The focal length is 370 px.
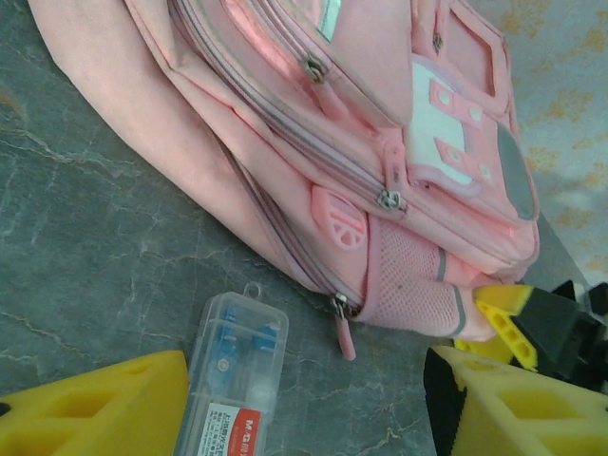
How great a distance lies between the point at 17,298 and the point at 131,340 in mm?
43

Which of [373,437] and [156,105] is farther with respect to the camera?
[373,437]

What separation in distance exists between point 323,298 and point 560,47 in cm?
45.6

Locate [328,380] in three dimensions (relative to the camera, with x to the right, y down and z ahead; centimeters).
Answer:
(1.7, 8.9, 21.9)

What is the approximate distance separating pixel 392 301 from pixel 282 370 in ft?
0.250

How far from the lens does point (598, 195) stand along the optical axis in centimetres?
58.8

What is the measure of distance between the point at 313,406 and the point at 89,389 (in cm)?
15.6

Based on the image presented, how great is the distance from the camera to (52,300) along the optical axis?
13.8 centimetres

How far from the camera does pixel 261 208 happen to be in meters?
0.185

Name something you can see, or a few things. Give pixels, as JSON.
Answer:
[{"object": "clear plastic case", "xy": [233, 381]}]

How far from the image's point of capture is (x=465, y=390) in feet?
0.227

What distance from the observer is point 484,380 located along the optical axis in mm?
71

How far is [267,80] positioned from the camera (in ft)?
0.569

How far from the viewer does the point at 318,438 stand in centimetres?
20.3

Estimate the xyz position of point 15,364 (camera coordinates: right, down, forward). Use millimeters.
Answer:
(-97, 46, 127)

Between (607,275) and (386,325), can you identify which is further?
(607,275)

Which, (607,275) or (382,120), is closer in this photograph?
(382,120)

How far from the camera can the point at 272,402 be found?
171 millimetres
